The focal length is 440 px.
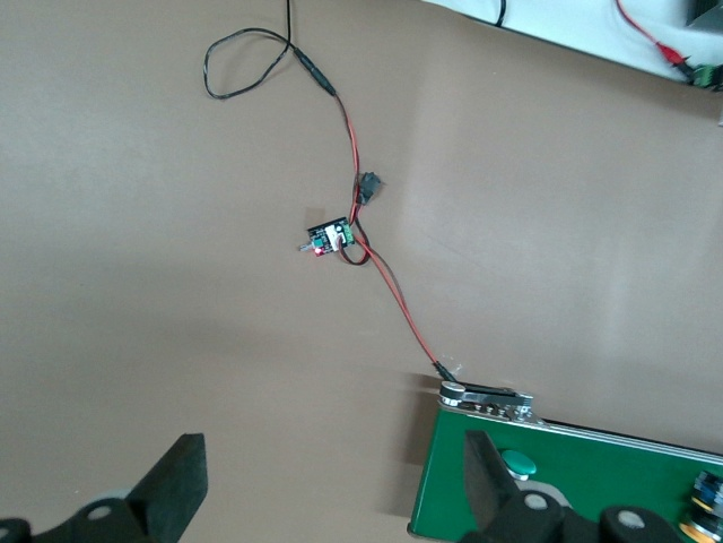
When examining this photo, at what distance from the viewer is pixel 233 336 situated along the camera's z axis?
53.4 cm

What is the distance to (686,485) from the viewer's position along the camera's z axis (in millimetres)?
525

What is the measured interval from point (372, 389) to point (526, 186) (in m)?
0.321

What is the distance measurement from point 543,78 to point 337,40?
10.16 inches

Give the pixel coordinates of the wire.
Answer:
(407, 313)

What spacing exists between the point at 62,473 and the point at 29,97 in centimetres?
44.4

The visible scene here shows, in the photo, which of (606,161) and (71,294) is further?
(606,161)

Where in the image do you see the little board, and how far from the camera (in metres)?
(333,240), 0.523 metres

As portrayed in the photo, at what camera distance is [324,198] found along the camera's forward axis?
20.84 inches

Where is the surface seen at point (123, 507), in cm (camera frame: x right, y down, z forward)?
(-5.9, 5.6, 10.6)

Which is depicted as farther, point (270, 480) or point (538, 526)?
point (270, 480)

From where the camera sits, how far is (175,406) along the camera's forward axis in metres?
0.534

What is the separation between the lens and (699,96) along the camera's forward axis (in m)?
0.556

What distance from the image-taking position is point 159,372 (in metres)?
0.530

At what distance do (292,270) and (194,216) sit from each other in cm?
13.1

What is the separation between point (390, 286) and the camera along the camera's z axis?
1.783 feet

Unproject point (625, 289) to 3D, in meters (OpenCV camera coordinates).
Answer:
(0.340, 0.016, 0.568)

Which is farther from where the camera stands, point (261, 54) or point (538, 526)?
point (261, 54)

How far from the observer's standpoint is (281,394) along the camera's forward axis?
54.4 centimetres
